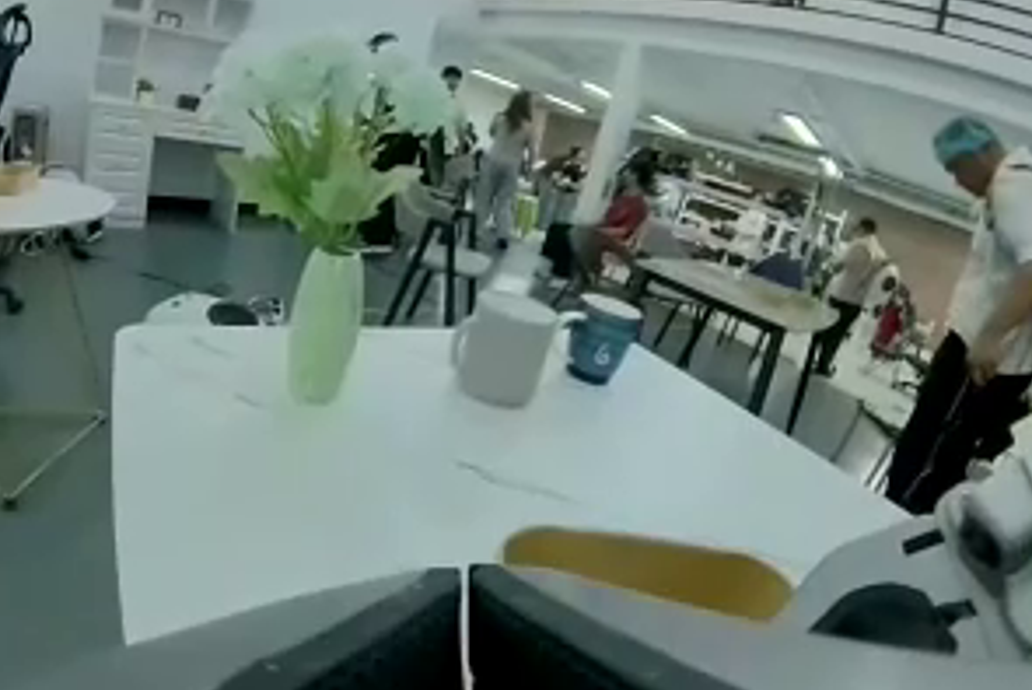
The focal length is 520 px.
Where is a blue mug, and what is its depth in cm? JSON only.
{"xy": [603, 334], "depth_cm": 58.3}
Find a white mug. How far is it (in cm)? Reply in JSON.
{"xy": [505, 345], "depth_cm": 48.7}
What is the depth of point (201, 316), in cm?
161.6
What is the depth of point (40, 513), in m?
1.000
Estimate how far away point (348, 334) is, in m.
0.413
